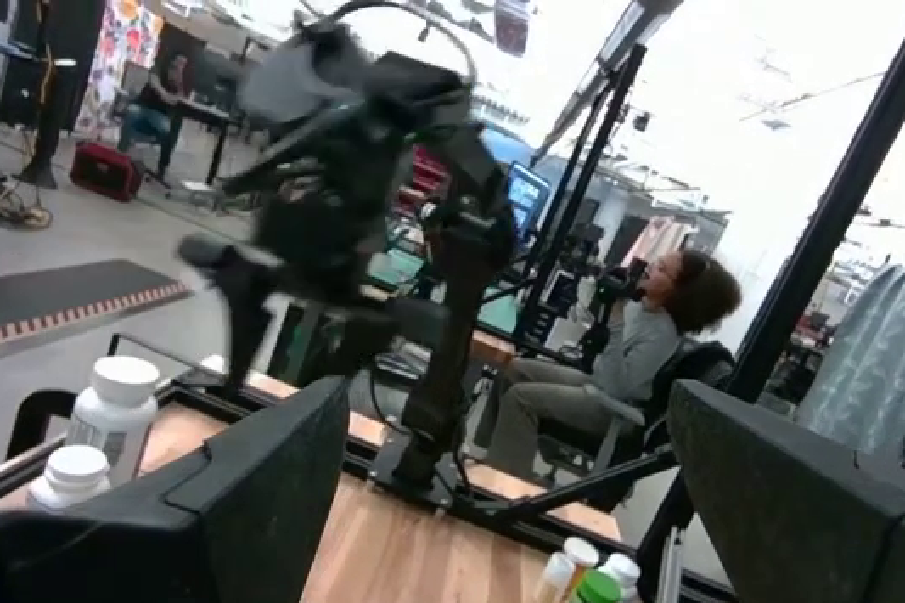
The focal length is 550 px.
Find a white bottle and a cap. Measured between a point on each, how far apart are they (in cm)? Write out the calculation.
White bottle: at (114, 415), depth ≈ 47.7 cm
Cap: at (124, 376), depth ≈ 48.3 cm
Offset in the image plane ≈ 3.4 cm
Depth offset = 48.3 - 47.7 = 0.6 cm
Distance = √(offset in the image plane² + depth offset²) = √(3.4² + 0.6²) = 3.5 cm
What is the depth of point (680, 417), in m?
0.104
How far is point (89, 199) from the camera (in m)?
4.303
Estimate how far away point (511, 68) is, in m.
4.738
